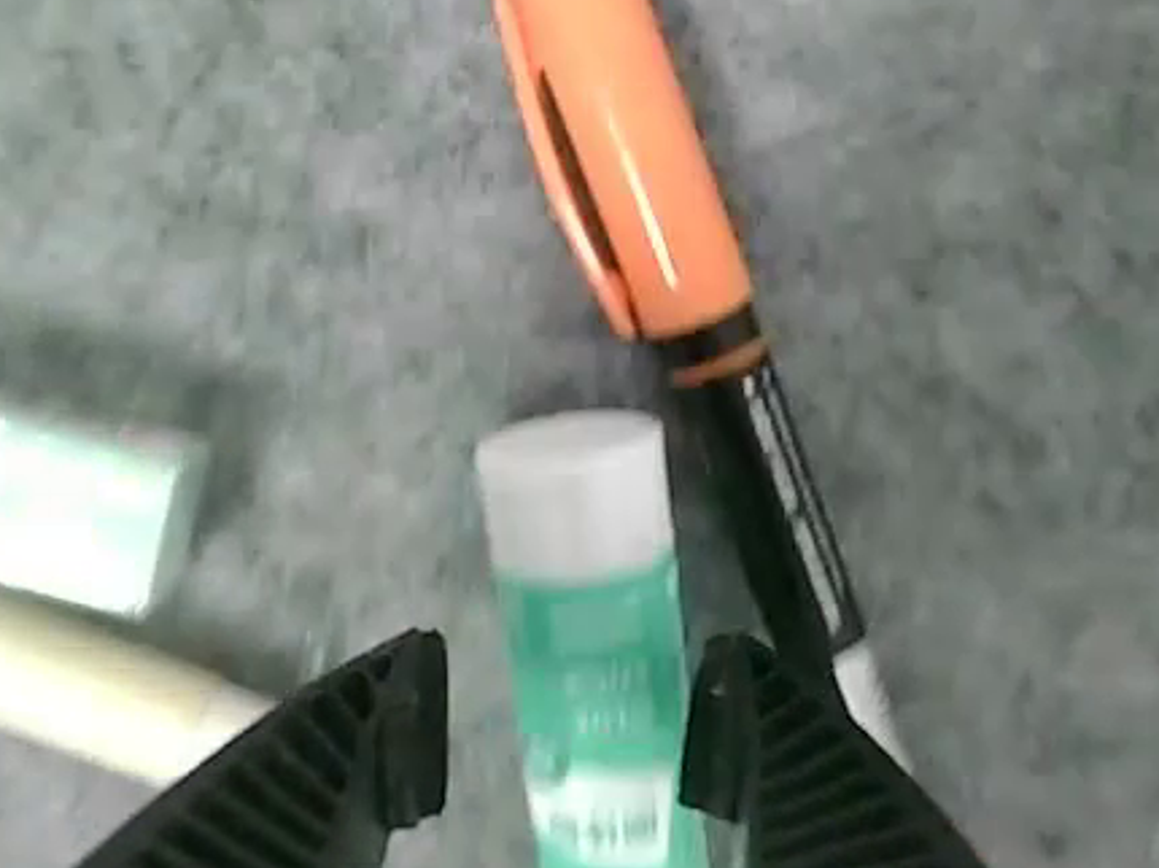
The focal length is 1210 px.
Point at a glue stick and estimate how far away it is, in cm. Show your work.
Pixel: (591, 583)
Edge pixels: (524, 779), (679, 761)
Size in pixels = √((679 - 524)² + (779 - 761)²) = 156 px
Physical size ≈ 1.7 cm
Distance from the camera = focal length × physical size / size in pixels = 1210 × 1.7 / 156 = 13.2 cm
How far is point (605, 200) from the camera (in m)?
0.123
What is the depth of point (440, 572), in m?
0.140
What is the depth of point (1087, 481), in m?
0.141
